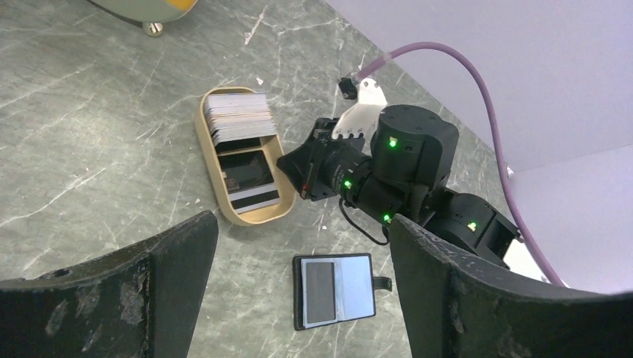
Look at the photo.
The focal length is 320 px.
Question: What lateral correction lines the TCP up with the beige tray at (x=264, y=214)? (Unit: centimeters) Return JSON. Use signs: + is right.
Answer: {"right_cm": -6.8}

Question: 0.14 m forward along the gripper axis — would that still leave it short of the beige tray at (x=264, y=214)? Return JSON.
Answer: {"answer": true}

